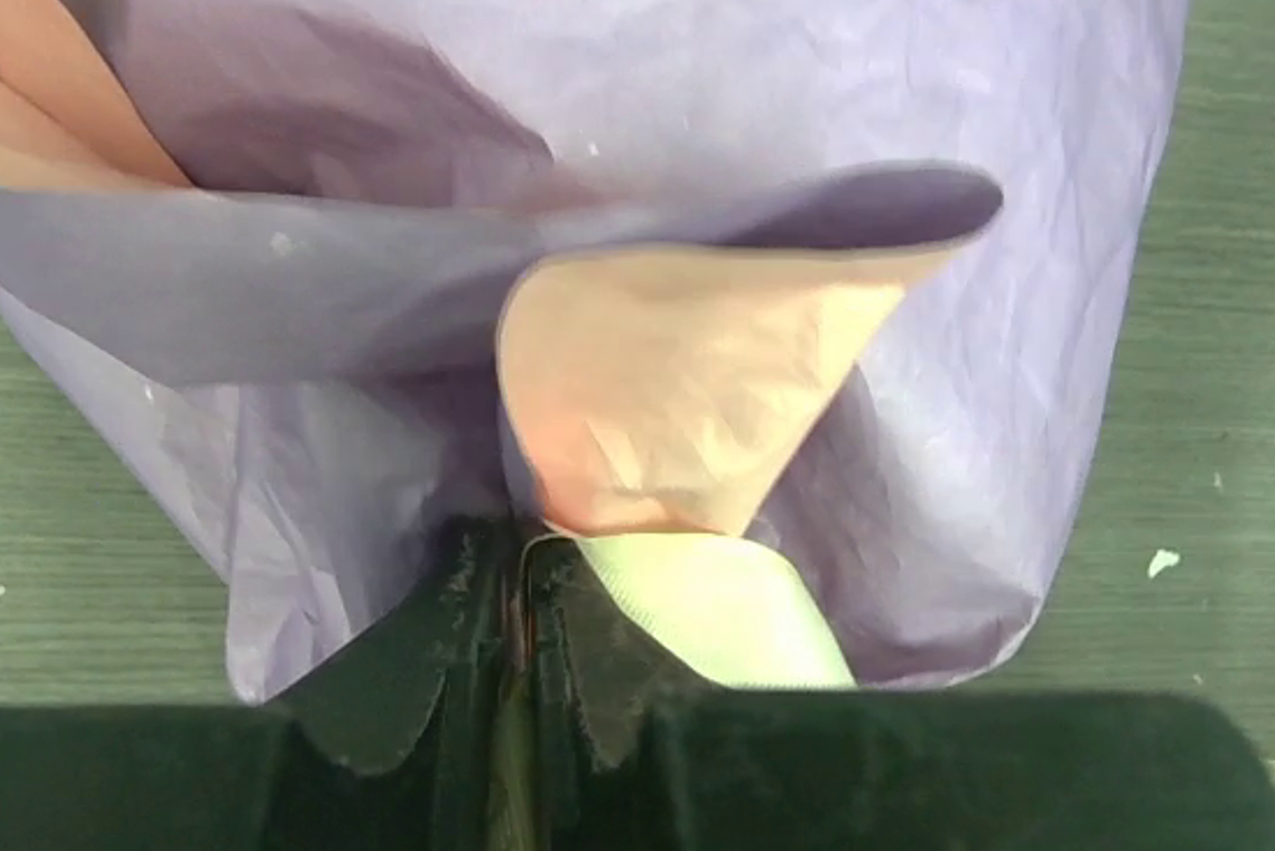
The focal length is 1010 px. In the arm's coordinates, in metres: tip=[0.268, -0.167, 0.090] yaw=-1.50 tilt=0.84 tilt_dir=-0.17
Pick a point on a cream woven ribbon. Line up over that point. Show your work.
Cream woven ribbon: at (680, 578)
Spot straight below the gripper: (426, 494)
Error right in the picture ≈ 0.016 m
Error up in the picture ≈ 0.000 m
Picture right, in the arm's axes = (cos(yaw), sin(yaw)) = (cos(-1.50), sin(-1.50)) = (0.071, -0.997)
Picture up, in the arm's axes = (-sin(yaw), cos(yaw)) = (0.997, 0.071)
Move = error right × picture right + error up × picture up = 0.016 × (0.071, -0.997) + 0.000 × (0.997, 0.071) = (0.001, -0.016) m
Target = tip + move = (0.268, -0.167) + (0.001, -0.016) = (0.269, -0.183) m
Distance to move = √(0.001² + (-0.016)²) = 0.016 m
Lined up before the move (within 0.02 m)? 0.016 < 0.02, so yes
